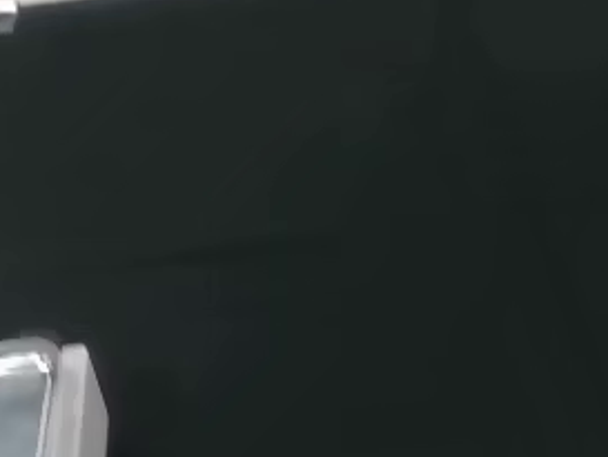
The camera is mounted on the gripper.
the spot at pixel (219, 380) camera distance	27.7 inches
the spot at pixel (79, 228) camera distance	32.3 inches
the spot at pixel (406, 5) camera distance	39.4 inches
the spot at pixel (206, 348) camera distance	28.5 inches
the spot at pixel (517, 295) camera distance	28.8 inches
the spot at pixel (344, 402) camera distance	26.9 inches
